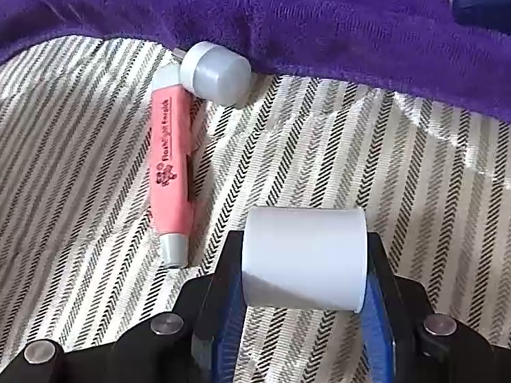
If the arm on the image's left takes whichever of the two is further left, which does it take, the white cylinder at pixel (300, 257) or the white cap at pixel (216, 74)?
the white cap
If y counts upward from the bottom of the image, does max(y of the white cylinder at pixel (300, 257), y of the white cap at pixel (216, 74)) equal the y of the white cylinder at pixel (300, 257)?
no
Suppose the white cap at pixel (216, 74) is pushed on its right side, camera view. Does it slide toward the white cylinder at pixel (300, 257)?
no
